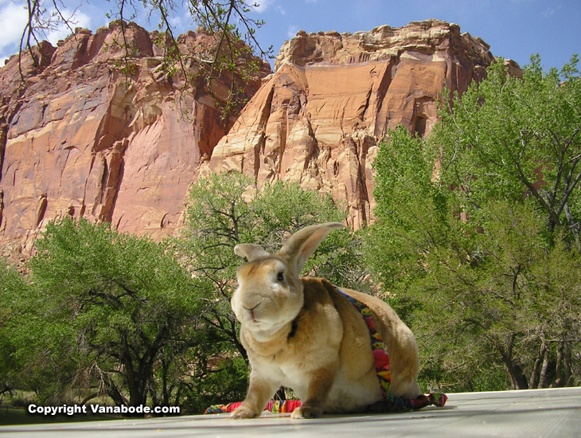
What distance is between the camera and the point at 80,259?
15023mm

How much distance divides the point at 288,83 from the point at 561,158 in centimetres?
2990

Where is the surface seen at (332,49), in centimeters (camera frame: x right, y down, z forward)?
(405, -1638, 4391)

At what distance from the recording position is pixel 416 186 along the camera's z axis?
18.2 metres

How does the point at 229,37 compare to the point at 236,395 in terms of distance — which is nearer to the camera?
the point at 229,37

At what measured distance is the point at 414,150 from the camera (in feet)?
67.8

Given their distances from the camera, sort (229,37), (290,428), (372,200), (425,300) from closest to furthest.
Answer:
1. (290,428)
2. (229,37)
3. (425,300)
4. (372,200)

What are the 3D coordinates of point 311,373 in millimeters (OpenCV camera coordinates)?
(135, 991, 2902)

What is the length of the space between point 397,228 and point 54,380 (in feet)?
44.2

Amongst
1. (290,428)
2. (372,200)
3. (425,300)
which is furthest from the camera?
(372,200)

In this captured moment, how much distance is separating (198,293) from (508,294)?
9.84m

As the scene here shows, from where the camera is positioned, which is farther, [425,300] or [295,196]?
[295,196]

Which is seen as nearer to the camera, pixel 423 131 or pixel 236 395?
pixel 236 395

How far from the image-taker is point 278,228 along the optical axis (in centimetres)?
1705

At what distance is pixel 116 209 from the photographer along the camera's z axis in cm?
4519

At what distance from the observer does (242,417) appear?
9.50 feet

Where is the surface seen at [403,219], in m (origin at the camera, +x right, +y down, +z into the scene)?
(4.23, 0.01, 17.03)

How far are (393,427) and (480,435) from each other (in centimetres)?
46

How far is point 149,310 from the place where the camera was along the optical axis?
1510 centimetres

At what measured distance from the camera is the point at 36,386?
22.7 m

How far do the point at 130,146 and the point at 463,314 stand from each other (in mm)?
41932

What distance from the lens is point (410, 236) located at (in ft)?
52.9

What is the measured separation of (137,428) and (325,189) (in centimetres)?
3499
